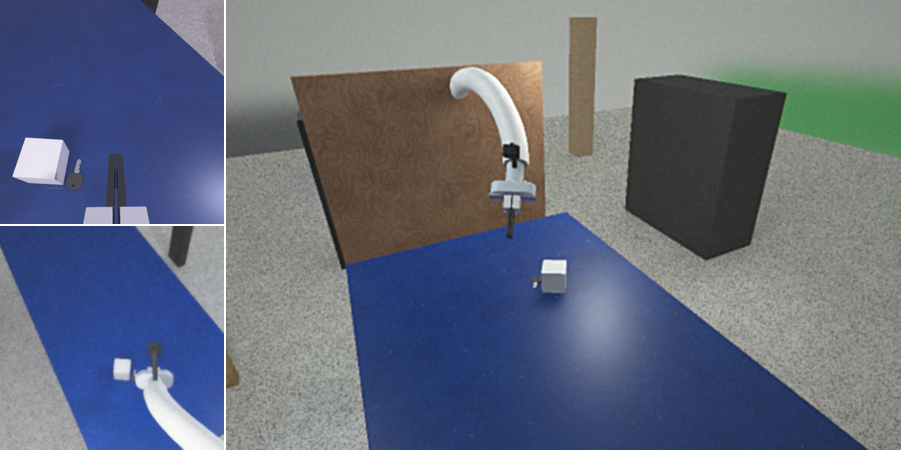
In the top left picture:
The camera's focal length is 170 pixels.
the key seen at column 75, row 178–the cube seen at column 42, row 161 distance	6.3 centimetres
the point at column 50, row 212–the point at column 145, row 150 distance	17.3 centimetres
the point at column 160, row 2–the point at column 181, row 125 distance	219.6 centimetres
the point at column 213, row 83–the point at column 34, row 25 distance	48.0 centimetres
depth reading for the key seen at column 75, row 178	26.6 centimetres
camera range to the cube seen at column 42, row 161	22.9 centimetres
